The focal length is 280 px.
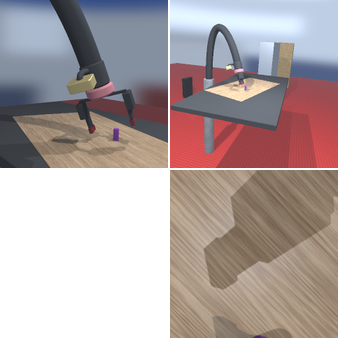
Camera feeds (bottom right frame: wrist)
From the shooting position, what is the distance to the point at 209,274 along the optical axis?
178 mm

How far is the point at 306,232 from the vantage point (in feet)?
0.482

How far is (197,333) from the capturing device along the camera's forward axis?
200mm

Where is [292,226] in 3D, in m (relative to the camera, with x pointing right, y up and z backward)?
(0.021, 0.015, -0.148)

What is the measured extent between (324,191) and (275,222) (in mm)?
31

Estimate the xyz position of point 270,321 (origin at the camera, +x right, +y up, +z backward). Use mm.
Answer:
(11, -43, -175)

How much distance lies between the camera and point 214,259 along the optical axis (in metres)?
0.173

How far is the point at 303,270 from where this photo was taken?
155 millimetres

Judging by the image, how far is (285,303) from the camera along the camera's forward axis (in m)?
0.167

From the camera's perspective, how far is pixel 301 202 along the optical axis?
0.466 feet

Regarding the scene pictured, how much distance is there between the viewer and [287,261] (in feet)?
0.514

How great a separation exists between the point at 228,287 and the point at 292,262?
0.152 ft

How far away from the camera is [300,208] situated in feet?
0.470

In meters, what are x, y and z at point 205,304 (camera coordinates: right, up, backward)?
(-0.032, -0.034, -0.188)
